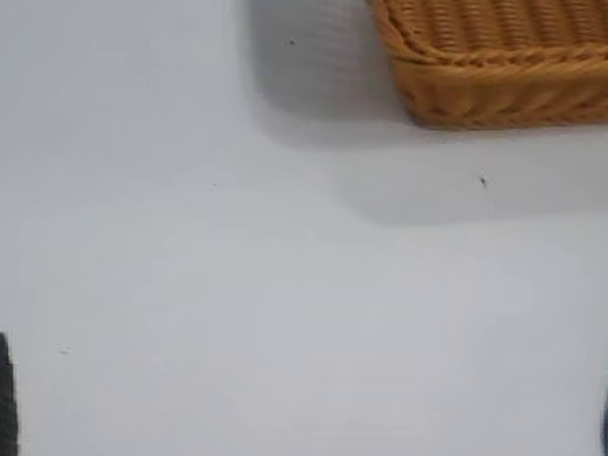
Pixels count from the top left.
d_depth(point (225, 149), point (139, 441)) = 0.084 m.
estimated depth of point (387, 296) = 0.377 m.
point (50, 298) or point (55, 108) farther away = Point (55, 108).
point (532, 385) z distance from camera = 0.358 m.
